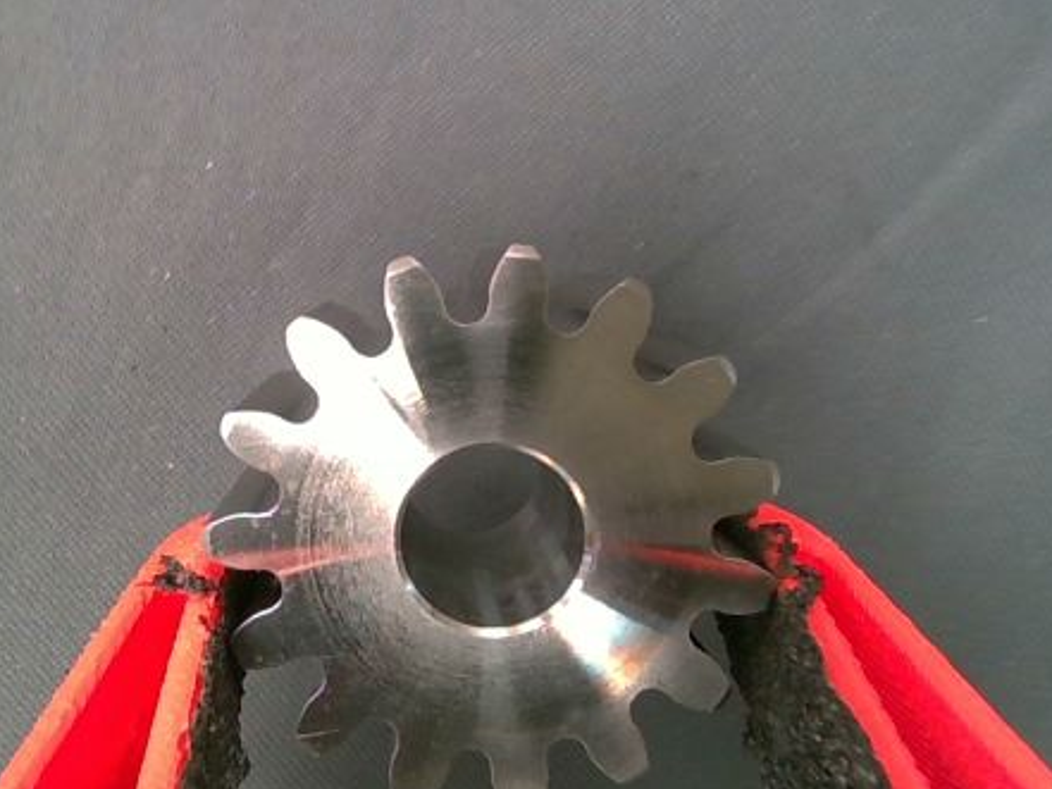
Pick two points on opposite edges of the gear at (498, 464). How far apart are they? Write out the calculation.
Real size ≈ 4.3 cm
Edges: (472, 750), (519, 247)
Size in pixels = √((519 - 472)² + (750 - 247)²) = 505 px
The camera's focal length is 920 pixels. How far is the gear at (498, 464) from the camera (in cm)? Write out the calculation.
Distance = focal length × real size / size in pixels = 920 × 4.3 / 505 = 7.8 cm
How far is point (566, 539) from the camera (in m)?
0.079
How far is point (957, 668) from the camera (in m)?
0.135
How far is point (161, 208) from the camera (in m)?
0.128
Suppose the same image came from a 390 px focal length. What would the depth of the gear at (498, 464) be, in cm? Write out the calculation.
Distance = focal length × real size / size in pixels = 390 × 4.3 / 505 = 3.3 cm
